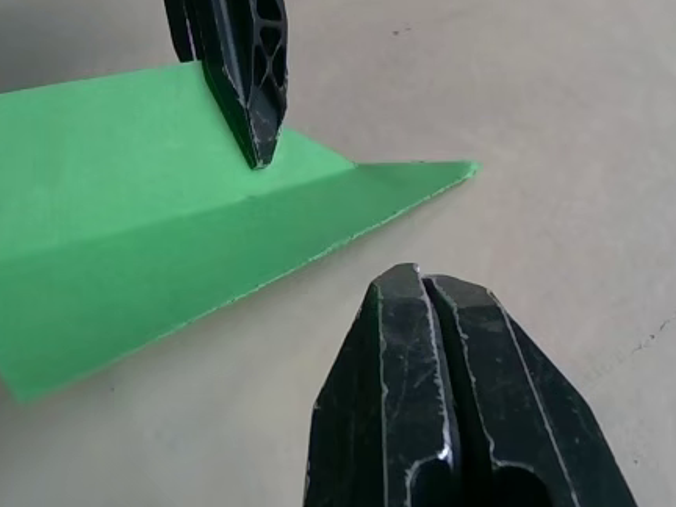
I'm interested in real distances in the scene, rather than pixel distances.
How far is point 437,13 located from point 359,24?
32 millimetres

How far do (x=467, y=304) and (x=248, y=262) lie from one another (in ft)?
0.350

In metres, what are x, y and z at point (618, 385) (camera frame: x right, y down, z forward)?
(0.069, 0.032, 0.147)

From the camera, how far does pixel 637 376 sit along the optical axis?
0.484 ft

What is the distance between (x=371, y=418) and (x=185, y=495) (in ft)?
0.352

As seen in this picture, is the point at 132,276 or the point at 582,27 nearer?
the point at 132,276

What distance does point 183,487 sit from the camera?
0.154m

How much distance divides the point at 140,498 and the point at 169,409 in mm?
22

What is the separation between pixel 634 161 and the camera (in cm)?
18.5

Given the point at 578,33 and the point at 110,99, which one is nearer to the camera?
the point at 110,99

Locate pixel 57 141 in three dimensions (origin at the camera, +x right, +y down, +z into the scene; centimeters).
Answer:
(-6.9, -2.8, 15.5)

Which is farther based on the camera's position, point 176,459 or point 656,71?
point 656,71

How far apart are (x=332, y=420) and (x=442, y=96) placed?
16.6 centimetres

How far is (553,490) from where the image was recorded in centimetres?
5.6

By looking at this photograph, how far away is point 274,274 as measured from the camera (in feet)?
0.563

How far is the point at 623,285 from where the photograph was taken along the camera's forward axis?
0.531ft

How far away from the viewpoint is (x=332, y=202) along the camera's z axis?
19.1 cm

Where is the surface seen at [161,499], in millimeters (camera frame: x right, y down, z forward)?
(-42, 59, 153)

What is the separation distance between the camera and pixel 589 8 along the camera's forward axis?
229 millimetres

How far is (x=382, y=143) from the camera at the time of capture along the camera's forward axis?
0.658 feet

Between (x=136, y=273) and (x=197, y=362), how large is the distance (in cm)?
2.9
